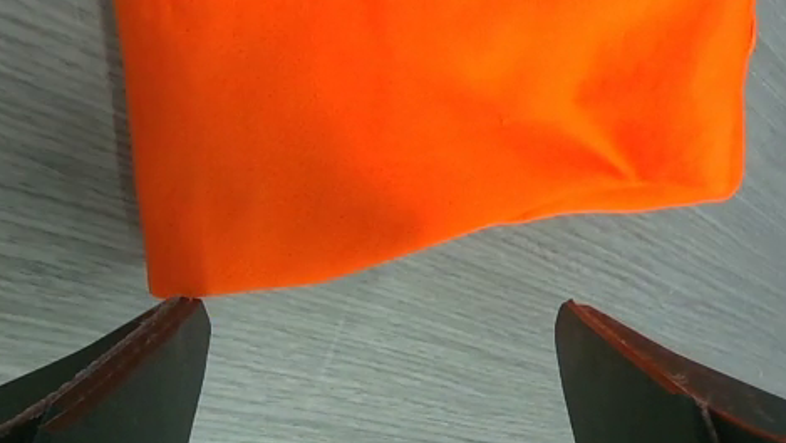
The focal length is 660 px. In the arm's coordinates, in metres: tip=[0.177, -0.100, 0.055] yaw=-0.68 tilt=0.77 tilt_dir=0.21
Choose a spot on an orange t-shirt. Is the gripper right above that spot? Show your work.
Orange t-shirt: at (403, 41)
Going straight down, the gripper lands at: (336, 286)
Error right in the picture ~ 0.016 m
Error up in the picture ~ 0.059 m
Picture right, in the arm's axes = (cos(yaw), sin(yaw)) = (cos(-0.68), sin(-0.68)) = (0.778, -0.629)
Picture up, in the arm's axes = (-sin(yaw), cos(yaw)) = (0.629, 0.778)
Move = error right * picture right + error up * picture up = 0.016 * (0.778, -0.629) + 0.059 * (0.629, 0.778) = (0.050, 0.036) m
Target = tip + move = (0.177, -0.100) + (0.050, 0.036) = (0.227, -0.064) m
Length of the move = sqrt(0.050**2 + 0.036**2) = 0.062 m
Lined up (within 0.02 m)? 0.062 >= 0.02, so no
